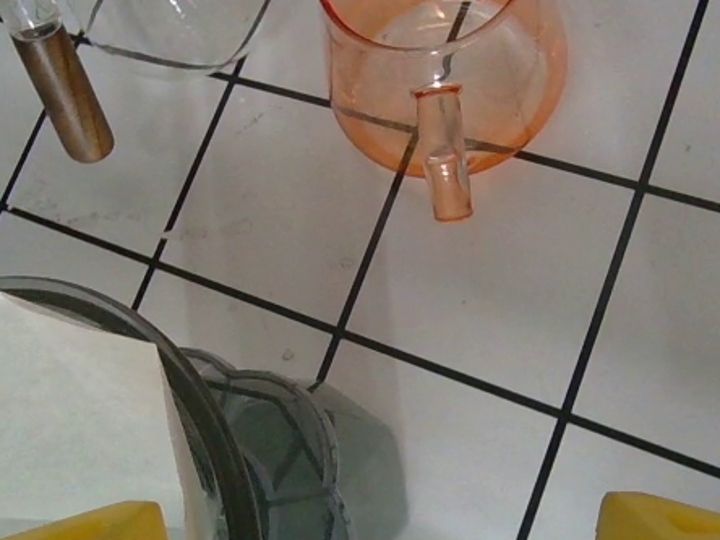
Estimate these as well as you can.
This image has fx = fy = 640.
### what is distance of the brown handle located at (49, 57) to the camera
Answer in cm.
24.8

### how long is the brown handle located at (49, 57) actually, not in the image
Answer in cm.
5.6

### How wide is the brown handle located at (49, 57), so I know how far to open the claw? Answer in cm.
2.1

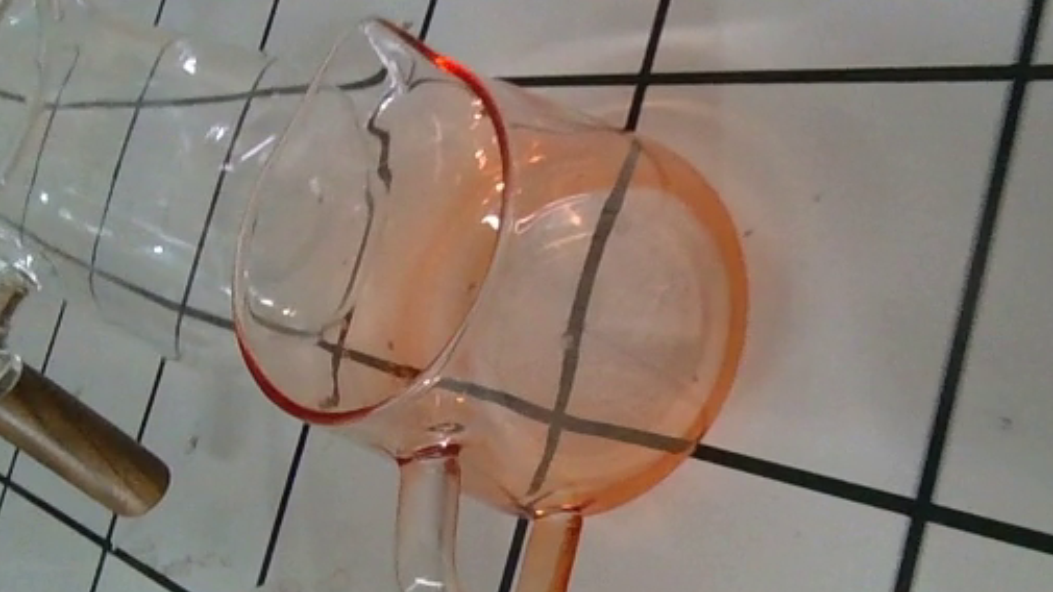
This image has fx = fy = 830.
### what is distance of the brown handle located at (40, 415) to the camera
Answer in cm.
23.8

